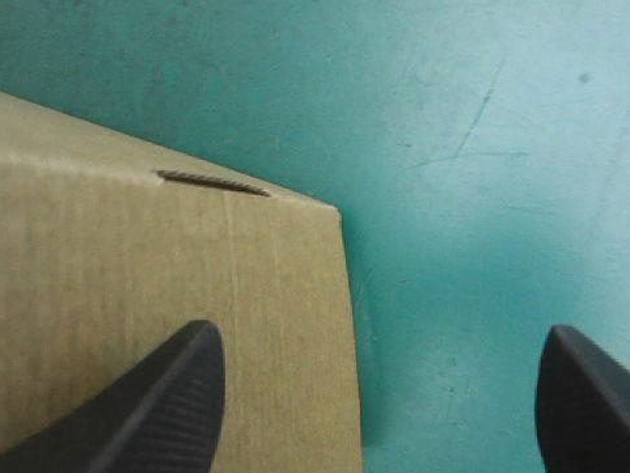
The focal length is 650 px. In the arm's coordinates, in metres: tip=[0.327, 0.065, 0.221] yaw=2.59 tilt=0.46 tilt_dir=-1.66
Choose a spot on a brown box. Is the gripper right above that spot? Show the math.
Brown box: at (102, 239)
Where the gripper would land: (449, 295)
Error right in the image ≈ -0.054 m
Error up in the image ≈ 0.023 m
Image right, in the arm's axes = (cos(yaw), sin(yaw)) = (cos(2.59), sin(2.59)) = (-0.852, 0.524)
Image up, in the arm's axes = (-sin(yaw), cos(yaw)) = (-0.524, -0.852)
Move = error right · image right + error up · image up = -0.054 · (-0.852, 0.524) + 0.023 · (-0.524, -0.852) = (0.034, -0.048) m
Target = tip + move = (0.327, 0.065) + (0.034, -0.048) = (0.361, 0.017) m
Distance to move = √(0.034² + (-0.048)²) = 0.059 m
Lined up (within 0.02 m)? 0.059 ≥ 0.02, so no
